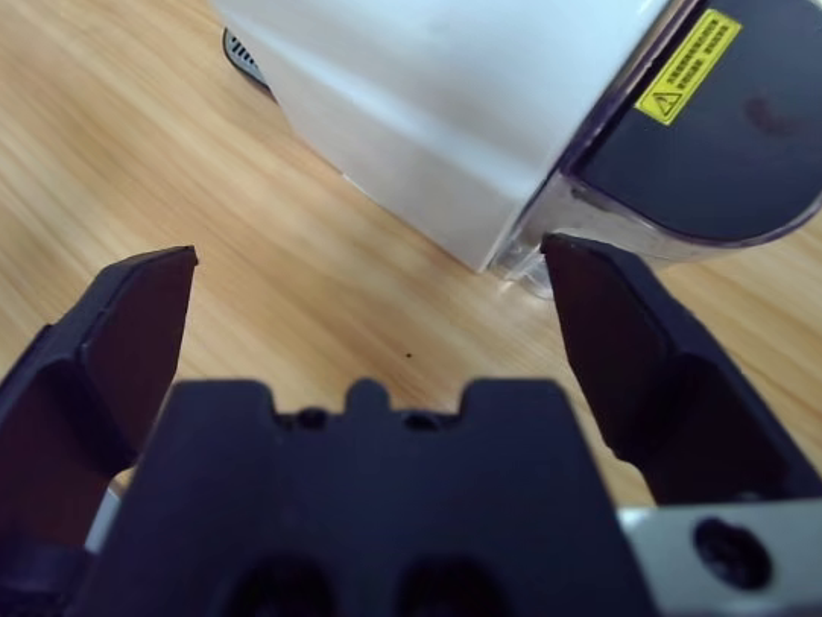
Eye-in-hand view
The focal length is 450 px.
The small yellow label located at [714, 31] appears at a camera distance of 147mm.
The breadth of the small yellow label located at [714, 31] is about 13mm.
